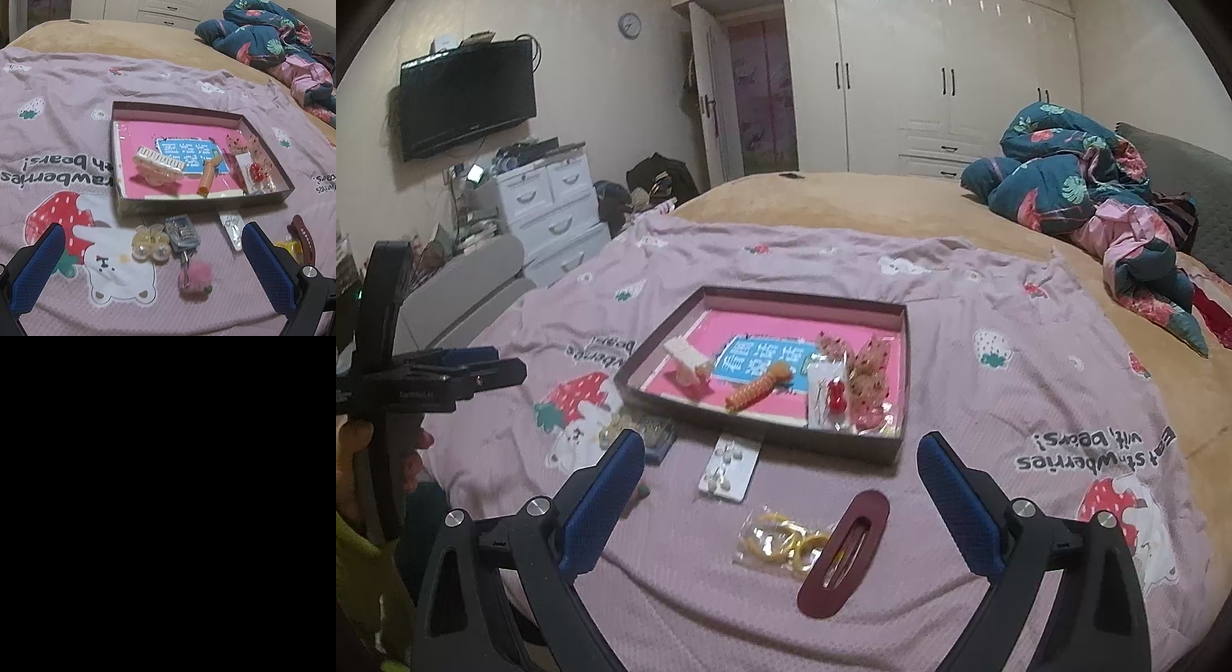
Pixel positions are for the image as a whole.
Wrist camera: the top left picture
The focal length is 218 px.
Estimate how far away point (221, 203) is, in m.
0.29
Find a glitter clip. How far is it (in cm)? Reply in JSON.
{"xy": [182, 233], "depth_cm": 24.8}
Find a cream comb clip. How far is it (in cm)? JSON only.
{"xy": [158, 163], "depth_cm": 29.9}
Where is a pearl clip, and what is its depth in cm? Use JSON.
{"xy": [151, 243], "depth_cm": 23.0}
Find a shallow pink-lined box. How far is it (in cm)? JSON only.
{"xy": [272, 199], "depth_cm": 32.5}
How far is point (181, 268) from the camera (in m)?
0.23
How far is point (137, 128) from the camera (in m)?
0.41
